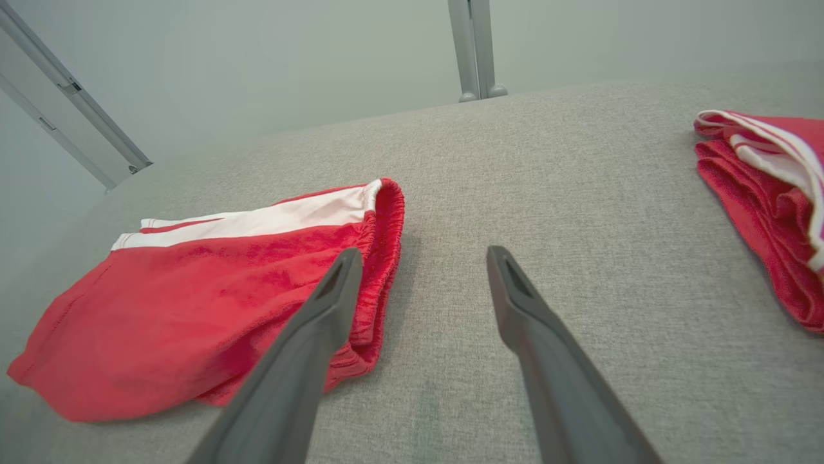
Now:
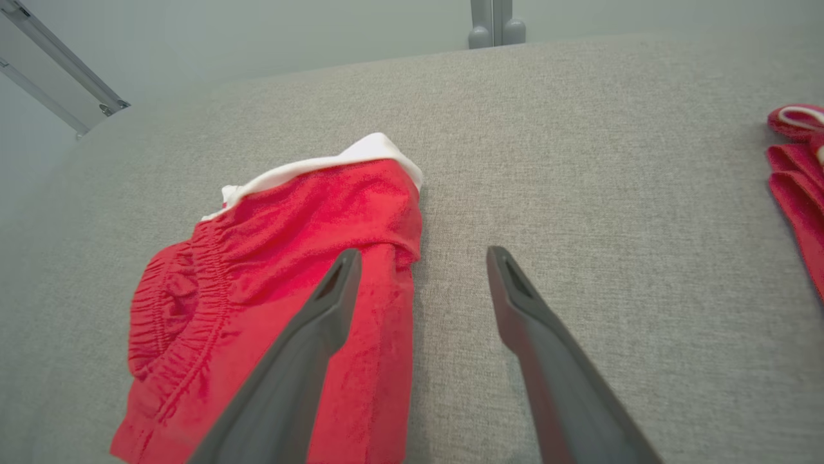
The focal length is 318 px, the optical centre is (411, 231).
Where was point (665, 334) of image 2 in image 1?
[621, 279]
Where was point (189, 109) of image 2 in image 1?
[221, 156]
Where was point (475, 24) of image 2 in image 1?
[464, 91]
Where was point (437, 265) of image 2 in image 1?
[433, 246]
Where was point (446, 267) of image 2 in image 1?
[440, 247]
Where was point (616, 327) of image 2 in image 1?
[580, 278]
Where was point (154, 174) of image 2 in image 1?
[189, 203]
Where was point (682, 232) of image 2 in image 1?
[630, 208]
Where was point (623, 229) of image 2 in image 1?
[582, 209]
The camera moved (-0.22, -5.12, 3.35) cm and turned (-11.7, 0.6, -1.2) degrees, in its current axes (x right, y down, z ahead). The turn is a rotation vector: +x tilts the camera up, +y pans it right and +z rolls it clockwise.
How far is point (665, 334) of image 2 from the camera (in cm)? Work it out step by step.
Match in image 1: (621, 279)
Lens distortion: small
With the camera's turn undone = (621, 279) rotated by (11.7, -0.6, 1.2) degrees = (614, 218)
Shift in y = 218 − 334 = -116 px
Pixels from centre = 218 − 231 = -13 px
Depth = (focal length × move down − pixels from centre × move ahead) / shift = (318 × (-5.12) − (-13) × 3.35) / (-116) = (-1628.16 − (-43.55)) / (-116) = -1584.61 / (-116) = 13.7 cm
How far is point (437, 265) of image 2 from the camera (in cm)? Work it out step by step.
Match in image 1: (433, 246)
Lens distortion: small
With the camera's turn undone = (433, 246) rotated by (11.7, -0.6, 1.2) degrees = (430, 181)
Shift in y = 181 − 265 = -84 px
Pixels from centre = 181 − 231 = -50 px
Depth = (focal length × move down − pixels from centre × move ahead) / shift = (318 × (-5.12) − (-50) × 3.35) / (-84) = (-1628.16 − (-167.5)) / (-84) = -1460.66 / (-84) = 17.4 cm
